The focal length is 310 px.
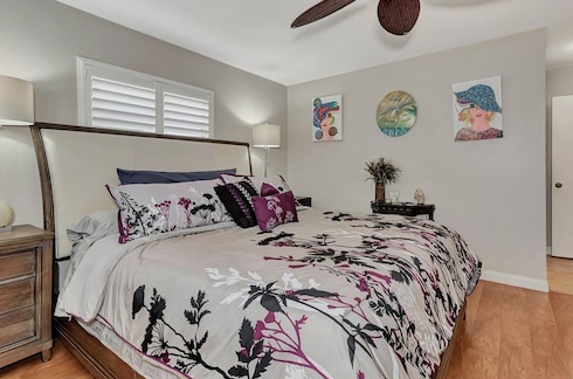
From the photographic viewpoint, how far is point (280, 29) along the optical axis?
2804 mm

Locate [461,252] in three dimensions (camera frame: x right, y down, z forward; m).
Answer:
(1.20, 0.42, 2.22)

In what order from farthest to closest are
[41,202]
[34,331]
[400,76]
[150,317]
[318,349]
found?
[400,76] → [41,202] → [34,331] → [150,317] → [318,349]

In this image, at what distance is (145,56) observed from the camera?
2848 millimetres

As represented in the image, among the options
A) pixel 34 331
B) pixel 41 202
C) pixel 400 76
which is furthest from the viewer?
pixel 400 76

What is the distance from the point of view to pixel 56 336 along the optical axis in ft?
6.91

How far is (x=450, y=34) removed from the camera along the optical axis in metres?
2.97

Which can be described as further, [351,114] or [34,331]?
[351,114]

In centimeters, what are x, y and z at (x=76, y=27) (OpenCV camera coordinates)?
(-169, -131, 236)

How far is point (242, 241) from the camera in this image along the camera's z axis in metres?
1.81

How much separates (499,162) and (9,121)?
13.4 feet

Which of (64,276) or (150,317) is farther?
(64,276)

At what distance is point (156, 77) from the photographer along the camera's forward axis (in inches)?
115

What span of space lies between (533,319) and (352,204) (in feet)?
6.95

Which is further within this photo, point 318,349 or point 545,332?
point 545,332

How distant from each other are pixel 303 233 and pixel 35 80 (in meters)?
2.23

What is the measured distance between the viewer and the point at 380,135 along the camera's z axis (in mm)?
3911

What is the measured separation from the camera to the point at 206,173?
2.84 metres

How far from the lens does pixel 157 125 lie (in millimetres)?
2982

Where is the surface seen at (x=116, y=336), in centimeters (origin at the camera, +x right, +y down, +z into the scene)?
(-84, 72, 156)

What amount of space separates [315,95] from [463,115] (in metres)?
1.93

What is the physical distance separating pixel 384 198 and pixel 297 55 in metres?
1.97

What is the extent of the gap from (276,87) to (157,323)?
3.82 m
